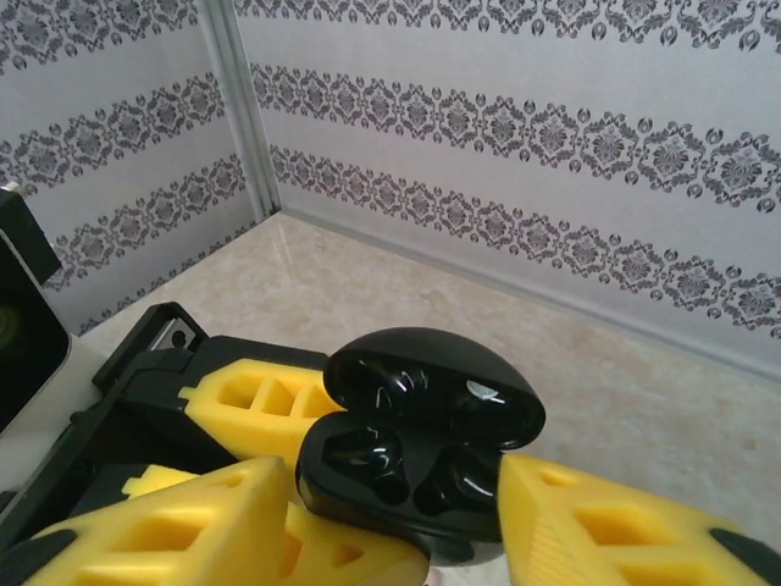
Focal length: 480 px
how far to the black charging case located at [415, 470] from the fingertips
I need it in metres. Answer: 0.006 metres.
